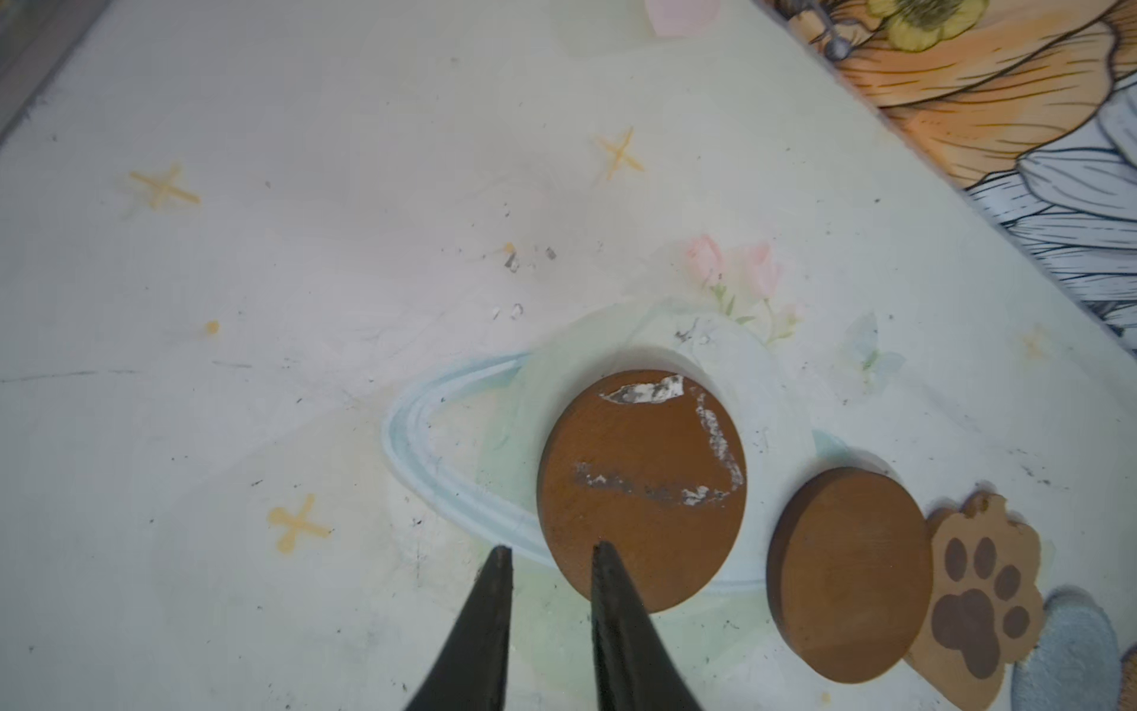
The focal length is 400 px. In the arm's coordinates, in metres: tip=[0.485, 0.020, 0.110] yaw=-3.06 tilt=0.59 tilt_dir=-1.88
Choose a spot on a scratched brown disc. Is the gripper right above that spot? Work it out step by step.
Scratched brown disc: pixel (641, 480)
Going straight down, the gripper lands at: (498, 474)
Gap right in the image ≈ 0.068 m
Gap up in the image ≈ -0.005 m
Image right, in the arm's axes = (cos(yaw), sin(yaw)) = (cos(-3.06), sin(-3.06)) = (-0.997, -0.082)
Image up, in the arm's axes = (-sin(yaw), cos(yaw)) = (0.082, -0.997)
Move = gap right × image right + gap up × image up = 0.068 × (-0.997, -0.082) + (-0.005) × (0.082, -0.997) = (-0.068, -0.001) m
Target = tip + move = (0.485, 0.020) + (-0.068, -0.001) = (0.417, 0.019) m
Length of the move = √((-0.068)² + (-0.001)²) = 0.068 m
Lined up (within 0.02 m)? 0.068 ≥ 0.02, so no
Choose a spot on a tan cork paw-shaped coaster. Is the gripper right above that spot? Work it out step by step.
Tan cork paw-shaped coaster: pixel (980, 628)
Going straight down, the gripper lands at: (498, 474)
Gap right in the image ≈ 0.308 m
Gap up in the image ≈ -0.107 m
Image right, in the arm's axes = (cos(yaw), sin(yaw)) = (cos(-3.06), sin(-3.06)) = (-0.997, -0.082)
Image up, in the arm's axes = (-sin(yaw), cos(yaw)) = (0.082, -0.997)
Move = gap right × image right + gap up × image up = 0.308 × (-0.997, -0.082) + (-0.107) × (0.082, -0.997) = (-0.316, 0.081) m
Target = tip + move = (0.485, 0.020) + (-0.316, 0.081) = (0.169, 0.101) m
Length of the move = √((-0.316)² + 0.081²) = 0.326 m
Lined up (within 0.02 m)? 0.326 ≥ 0.02, so no
